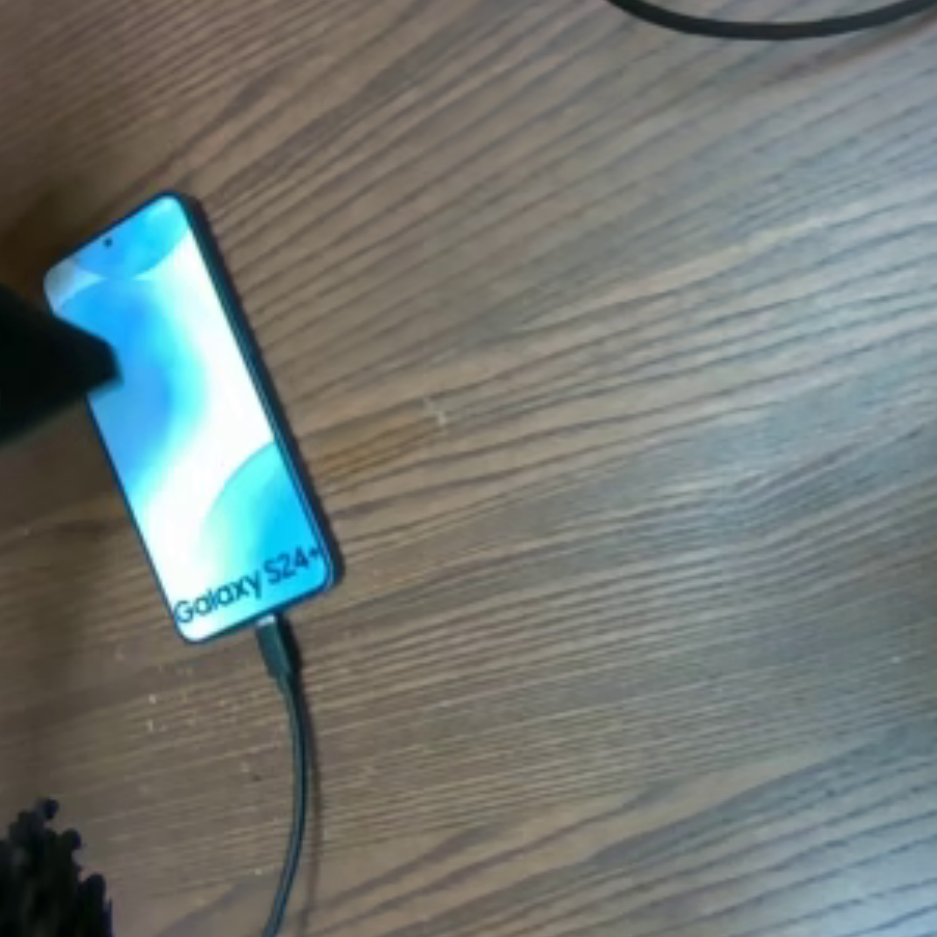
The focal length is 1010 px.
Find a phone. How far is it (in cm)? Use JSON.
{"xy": [191, 418], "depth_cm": 37.5}
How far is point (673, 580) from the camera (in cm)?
33.9
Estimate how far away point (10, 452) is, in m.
0.410
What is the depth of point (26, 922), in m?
0.080
